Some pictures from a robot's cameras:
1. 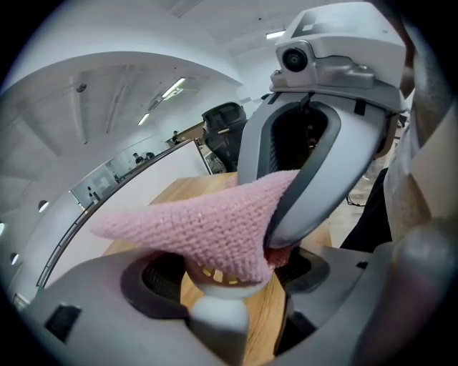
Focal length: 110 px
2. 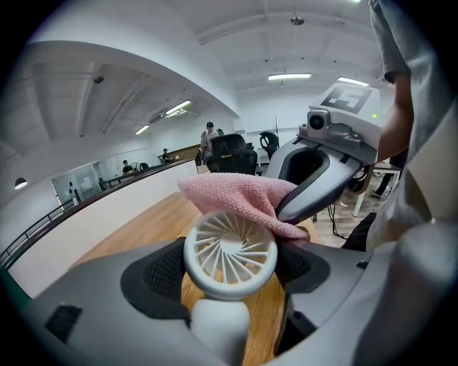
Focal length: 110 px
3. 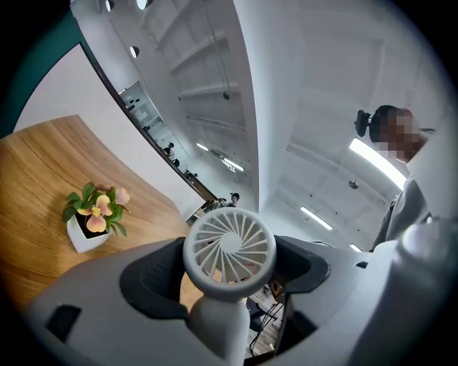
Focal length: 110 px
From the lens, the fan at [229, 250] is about 0.09 metres away.
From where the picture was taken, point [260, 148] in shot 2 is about 4.00 metres away.
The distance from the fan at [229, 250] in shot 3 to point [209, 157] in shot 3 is 6.34 metres.
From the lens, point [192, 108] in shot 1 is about 3.87 metres away.
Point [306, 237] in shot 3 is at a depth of 3.61 metres.
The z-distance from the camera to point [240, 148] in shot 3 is 4.33 metres.
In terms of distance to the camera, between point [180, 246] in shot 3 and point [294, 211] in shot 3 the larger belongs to point [294, 211] in shot 3.
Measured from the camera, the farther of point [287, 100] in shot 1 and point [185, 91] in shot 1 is point [185, 91] in shot 1.
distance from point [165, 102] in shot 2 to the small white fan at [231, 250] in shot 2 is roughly 5.16 metres
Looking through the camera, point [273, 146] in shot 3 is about 2.08 metres away.
